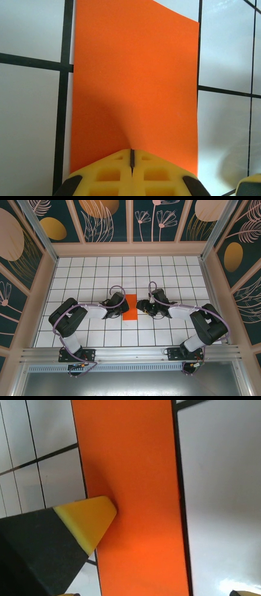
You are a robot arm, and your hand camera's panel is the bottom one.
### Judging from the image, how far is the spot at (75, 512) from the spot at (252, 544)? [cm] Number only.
9.8

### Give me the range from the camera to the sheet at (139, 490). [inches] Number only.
5.8

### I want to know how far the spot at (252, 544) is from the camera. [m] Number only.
0.095

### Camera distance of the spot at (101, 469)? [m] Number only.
0.175

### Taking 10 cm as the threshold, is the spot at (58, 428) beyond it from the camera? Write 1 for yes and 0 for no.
1

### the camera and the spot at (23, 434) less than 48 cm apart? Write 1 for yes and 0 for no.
1

